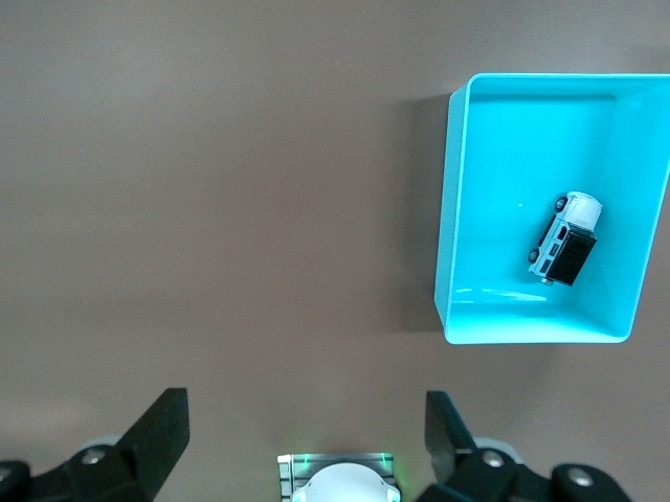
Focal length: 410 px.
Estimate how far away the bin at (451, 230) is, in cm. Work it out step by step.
Actual span ≈ 32.4 cm
Edge pixels: (551, 343), (553, 74)
Span in pixels = √((553 - 551)² + (343 - 74)²) = 269 px
Distance from the camera = focal length · actual span / span in pixels = 410 · 32.4 / 269 = 49.4 cm
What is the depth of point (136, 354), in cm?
62.9
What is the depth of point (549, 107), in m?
0.531
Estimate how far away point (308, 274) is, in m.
0.594
